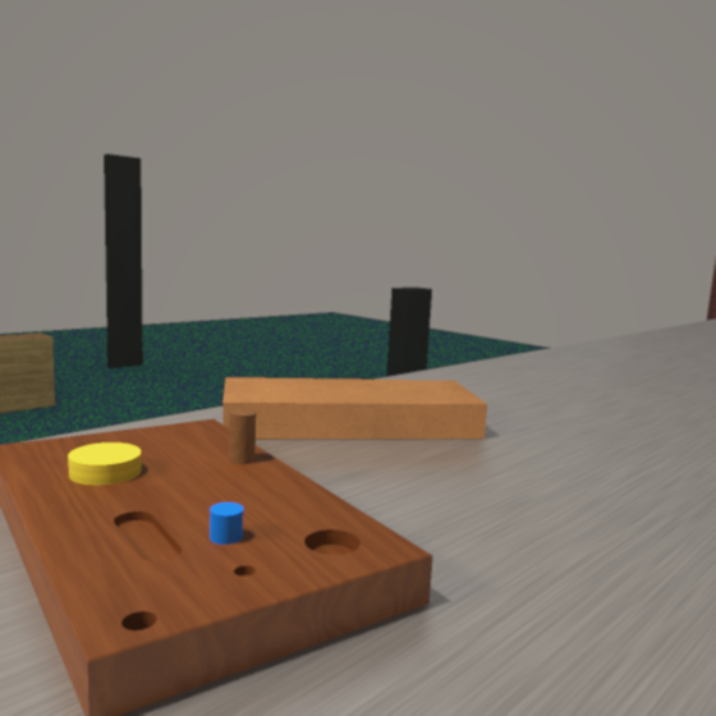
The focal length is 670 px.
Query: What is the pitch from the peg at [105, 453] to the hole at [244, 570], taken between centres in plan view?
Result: 0.111 m.
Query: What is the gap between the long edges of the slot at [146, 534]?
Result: 0.014 m.
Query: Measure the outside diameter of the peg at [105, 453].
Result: 0.030 m.
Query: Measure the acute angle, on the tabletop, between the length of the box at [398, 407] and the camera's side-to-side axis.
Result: 10°.
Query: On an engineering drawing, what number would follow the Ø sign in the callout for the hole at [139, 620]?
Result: 0.010 m.
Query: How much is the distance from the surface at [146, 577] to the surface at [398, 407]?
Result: 0.238 m.
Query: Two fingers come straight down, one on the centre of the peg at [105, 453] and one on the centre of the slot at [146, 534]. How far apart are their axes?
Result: 0.069 m.
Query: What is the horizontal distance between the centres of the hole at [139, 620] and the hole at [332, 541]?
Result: 0.075 m.
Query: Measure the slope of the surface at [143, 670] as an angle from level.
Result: 90°.
